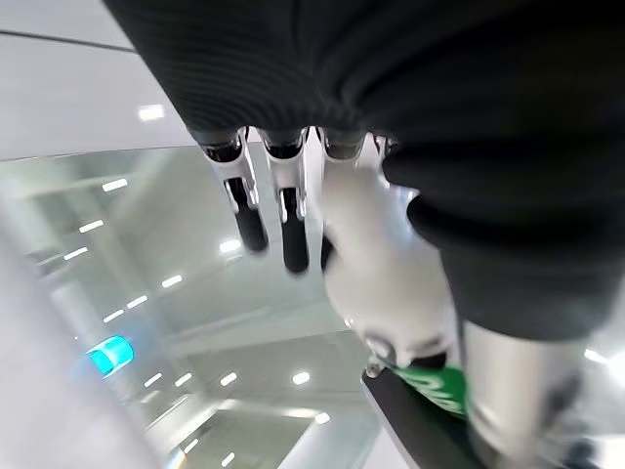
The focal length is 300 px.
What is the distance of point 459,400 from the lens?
0.16m

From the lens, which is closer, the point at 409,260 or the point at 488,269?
the point at 488,269

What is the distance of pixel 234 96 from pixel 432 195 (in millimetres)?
53

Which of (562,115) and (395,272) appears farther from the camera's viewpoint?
(395,272)

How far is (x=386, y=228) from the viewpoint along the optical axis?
15.4 cm

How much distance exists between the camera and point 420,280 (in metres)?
0.15

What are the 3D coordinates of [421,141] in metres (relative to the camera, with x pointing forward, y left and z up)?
(0.056, -0.019, 0.021)

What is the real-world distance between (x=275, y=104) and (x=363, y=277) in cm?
10.7

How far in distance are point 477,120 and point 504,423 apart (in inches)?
3.57

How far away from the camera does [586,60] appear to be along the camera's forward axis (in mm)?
38

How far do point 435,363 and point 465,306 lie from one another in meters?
0.10

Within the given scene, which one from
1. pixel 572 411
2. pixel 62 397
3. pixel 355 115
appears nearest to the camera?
pixel 355 115

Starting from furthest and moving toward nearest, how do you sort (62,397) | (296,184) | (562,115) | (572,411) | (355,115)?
(62,397) → (296,184) → (572,411) → (355,115) → (562,115)

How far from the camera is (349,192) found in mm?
153

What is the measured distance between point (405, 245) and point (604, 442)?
12.7 centimetres

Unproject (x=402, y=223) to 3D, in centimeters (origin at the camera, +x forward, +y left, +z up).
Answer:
(15.2, -4.2, 1.6)

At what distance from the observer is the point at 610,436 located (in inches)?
5.80

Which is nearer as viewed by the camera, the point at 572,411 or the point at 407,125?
the point at 407,125

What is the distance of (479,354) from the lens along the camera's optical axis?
0.274 ft

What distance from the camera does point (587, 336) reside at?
0.07 m

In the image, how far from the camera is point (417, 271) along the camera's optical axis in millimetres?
154

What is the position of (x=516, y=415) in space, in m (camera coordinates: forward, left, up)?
(0.089, -0.057, -0.047)

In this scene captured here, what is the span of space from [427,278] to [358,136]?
7.8cm
